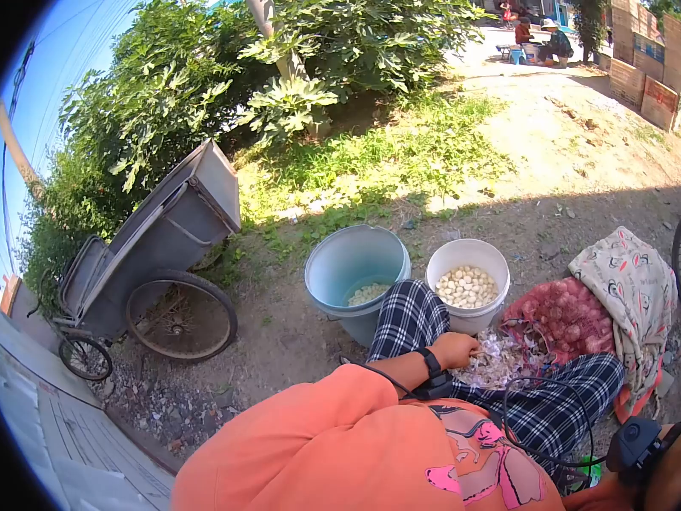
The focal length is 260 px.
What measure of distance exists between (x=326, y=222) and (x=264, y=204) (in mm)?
612

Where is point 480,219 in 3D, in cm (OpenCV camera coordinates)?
(66.3, -17.5, 112.0)

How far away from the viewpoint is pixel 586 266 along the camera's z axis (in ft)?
1.980

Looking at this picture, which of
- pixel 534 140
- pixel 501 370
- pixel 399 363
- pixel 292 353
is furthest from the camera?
pixel 534 140

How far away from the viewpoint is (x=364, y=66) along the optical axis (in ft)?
5.101

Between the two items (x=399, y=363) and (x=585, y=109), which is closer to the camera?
(x=399, y=363)

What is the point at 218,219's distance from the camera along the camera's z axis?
844 mm

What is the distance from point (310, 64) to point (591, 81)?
3.259 metres

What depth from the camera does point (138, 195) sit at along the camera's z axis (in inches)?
73.99

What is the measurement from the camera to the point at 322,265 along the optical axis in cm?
81.3

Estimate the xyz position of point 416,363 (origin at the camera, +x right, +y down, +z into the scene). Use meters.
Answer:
(0.128, 0.187, 0.414)

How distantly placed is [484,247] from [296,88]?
4.590 feet

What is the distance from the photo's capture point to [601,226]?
76.6 centimetres

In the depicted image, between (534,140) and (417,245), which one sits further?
(534,140)

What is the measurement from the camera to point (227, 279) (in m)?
1.446

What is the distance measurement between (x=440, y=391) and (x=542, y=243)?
2.974ft

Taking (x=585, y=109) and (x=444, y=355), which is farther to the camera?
(x=585, y=109)

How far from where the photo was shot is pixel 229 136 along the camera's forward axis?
291.0 cm

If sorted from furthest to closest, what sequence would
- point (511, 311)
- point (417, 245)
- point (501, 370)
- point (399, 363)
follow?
point (417, 245) > point (511, 311) > point (501, 370) > point (399, 363)

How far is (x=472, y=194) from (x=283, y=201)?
1185 mm

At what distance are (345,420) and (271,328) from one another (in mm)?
949

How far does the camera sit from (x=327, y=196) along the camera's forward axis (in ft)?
5.368

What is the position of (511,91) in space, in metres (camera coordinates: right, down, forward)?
(1.574, -1.585, 1.734)
